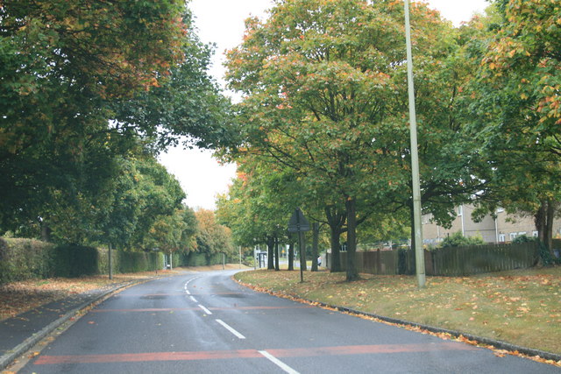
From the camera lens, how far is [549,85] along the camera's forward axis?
9977mm

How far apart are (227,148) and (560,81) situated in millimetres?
12748

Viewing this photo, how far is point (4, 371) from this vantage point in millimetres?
7023

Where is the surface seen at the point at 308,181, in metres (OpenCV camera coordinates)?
(1.04, -0.20, 18.33)

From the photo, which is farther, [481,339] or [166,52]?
[166,52]

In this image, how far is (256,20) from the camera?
20312mm

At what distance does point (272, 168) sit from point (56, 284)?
13.3 metres

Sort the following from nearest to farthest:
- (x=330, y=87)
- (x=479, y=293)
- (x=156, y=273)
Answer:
(x=479, y=293) → (x=330, y=87) → (x=156, y=273)

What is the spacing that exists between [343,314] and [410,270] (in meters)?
12.0

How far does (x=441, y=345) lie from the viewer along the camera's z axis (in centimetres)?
880

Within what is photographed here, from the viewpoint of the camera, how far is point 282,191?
22.3m

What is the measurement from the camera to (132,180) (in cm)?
3275

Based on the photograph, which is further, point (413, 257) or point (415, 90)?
point (413, 257)

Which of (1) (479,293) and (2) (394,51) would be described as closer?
(1) (479,293)

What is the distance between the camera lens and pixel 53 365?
7.43 metres

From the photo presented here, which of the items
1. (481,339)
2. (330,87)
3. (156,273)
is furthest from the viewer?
(156,273)

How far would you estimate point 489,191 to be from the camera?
21531mm

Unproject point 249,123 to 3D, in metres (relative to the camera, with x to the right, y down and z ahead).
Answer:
(-1.15, -2.37, 18.09)

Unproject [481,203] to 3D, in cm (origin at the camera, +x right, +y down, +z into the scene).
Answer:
(1016, 84, 2466)

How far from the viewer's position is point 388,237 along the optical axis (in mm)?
41688

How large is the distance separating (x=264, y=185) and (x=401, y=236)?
98.4ft

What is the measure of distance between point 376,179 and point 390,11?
269 inches

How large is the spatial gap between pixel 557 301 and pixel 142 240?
47498mm
